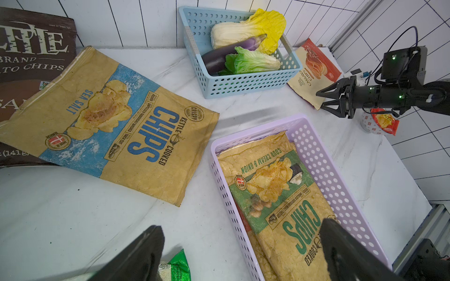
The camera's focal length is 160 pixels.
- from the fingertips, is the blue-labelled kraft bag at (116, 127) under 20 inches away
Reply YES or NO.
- YES
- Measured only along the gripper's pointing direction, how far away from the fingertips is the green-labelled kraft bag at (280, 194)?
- 0.185 metres
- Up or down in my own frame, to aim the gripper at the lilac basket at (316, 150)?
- down
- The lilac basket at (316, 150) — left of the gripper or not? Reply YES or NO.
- NO
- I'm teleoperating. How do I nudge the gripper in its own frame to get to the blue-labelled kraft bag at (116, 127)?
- left: 0.213 metres, down: 0.021 metres, forward: 0.207 metres
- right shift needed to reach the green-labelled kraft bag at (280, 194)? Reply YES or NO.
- YES
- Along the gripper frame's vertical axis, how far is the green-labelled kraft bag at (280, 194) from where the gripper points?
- down: 0.155 metres
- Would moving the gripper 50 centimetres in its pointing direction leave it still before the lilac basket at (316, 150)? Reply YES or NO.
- NO
